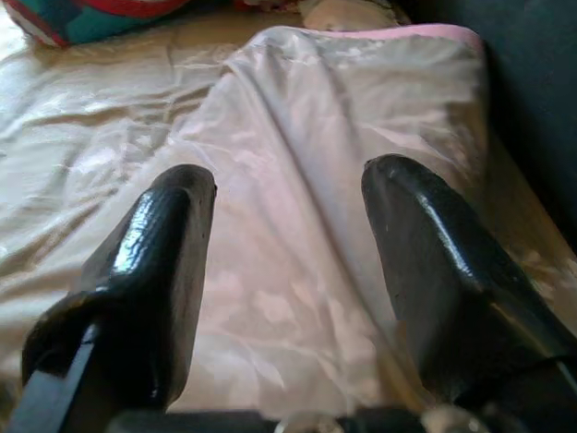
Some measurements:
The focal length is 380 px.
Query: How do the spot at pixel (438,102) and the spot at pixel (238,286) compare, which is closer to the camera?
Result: The spot at pixel (238,286)
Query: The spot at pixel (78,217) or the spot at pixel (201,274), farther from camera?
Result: The spot at pixel (78,217)
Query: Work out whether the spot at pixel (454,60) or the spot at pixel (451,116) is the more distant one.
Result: The spot at pixel (454,60)
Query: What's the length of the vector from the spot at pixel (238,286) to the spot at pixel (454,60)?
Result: 13.8 inches
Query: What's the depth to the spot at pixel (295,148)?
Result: 14.6 inches
